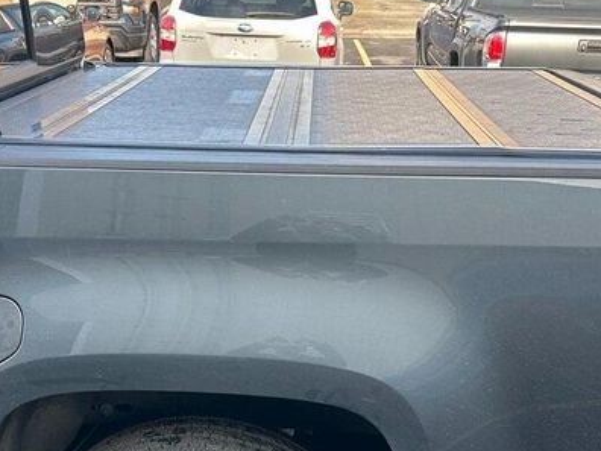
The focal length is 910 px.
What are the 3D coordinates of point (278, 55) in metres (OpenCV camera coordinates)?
(-0.21, -1.56, 8.64)

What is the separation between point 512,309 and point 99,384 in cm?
91

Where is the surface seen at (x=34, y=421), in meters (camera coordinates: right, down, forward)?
(-0.68, 0.50, 2.26)

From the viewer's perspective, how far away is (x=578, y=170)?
6.35 feet

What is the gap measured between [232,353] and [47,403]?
56cm

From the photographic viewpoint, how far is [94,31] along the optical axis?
10.2 meters

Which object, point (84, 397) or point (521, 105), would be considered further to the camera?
point (521, 105)

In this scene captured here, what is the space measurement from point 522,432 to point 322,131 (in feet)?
2.93

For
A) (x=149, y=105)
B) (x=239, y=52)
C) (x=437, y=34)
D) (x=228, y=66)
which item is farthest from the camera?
(x=437, y=34)

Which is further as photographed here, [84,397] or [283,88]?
[283,88]

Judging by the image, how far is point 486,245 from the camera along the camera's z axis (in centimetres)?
192

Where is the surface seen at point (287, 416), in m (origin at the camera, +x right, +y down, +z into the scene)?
(-0.03, 0.49, 2.29)

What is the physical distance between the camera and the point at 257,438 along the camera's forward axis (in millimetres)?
2160

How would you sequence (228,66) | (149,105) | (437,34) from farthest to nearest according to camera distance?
1. (437,34)
2. (228,66)
3. (149,105)

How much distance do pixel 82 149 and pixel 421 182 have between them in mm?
737

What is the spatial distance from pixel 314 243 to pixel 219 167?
26cm

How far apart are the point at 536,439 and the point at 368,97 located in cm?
140

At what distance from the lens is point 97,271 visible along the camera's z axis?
193cm

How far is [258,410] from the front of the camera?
7.42 ft

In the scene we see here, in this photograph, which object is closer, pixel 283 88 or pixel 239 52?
pixel 283 88

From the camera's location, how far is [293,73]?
3652mm

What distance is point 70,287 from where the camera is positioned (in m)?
1.93

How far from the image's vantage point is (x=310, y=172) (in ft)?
6.31
